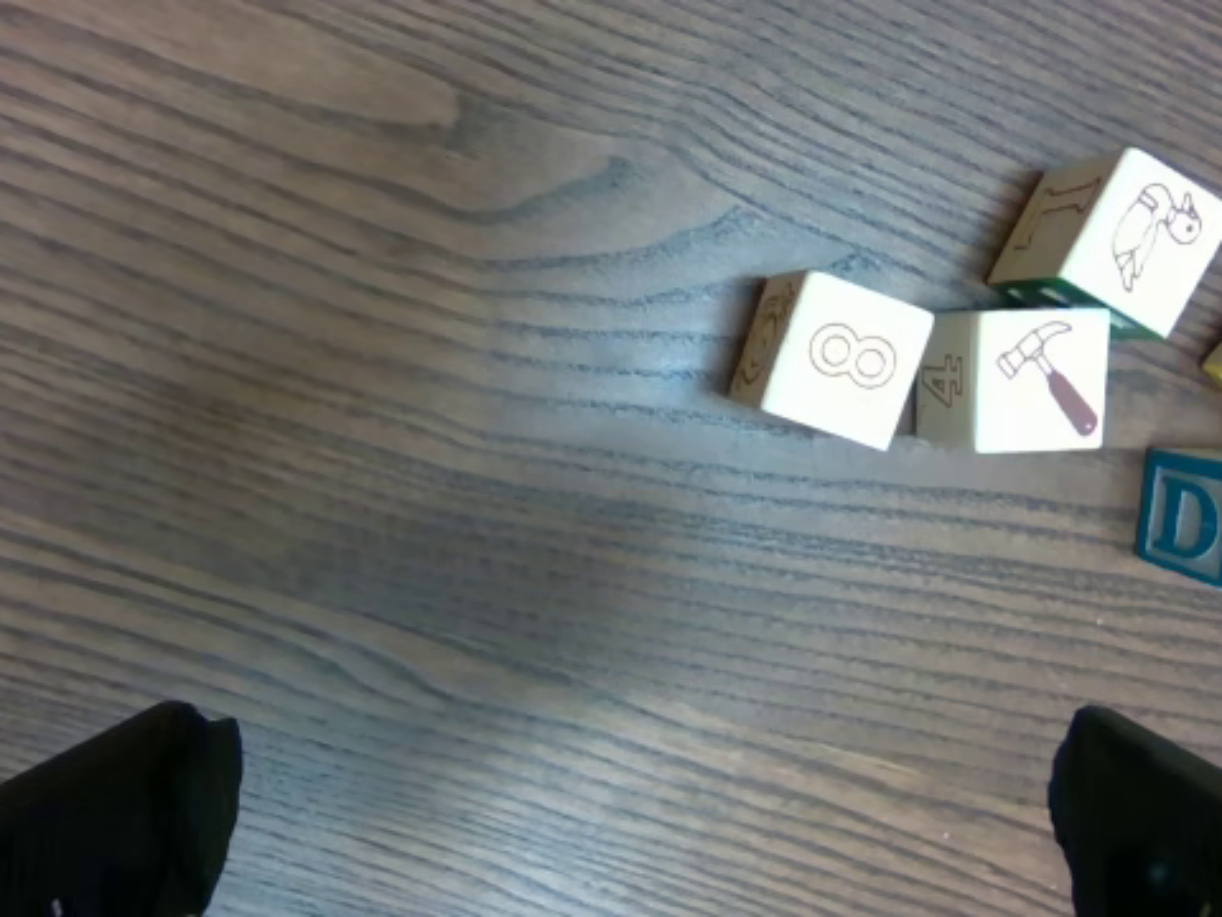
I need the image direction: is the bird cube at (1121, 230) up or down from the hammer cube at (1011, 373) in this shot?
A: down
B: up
B: up
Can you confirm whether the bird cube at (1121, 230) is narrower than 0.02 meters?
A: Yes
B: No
B: No
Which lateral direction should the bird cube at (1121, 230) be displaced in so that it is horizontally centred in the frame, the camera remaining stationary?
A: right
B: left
B: left
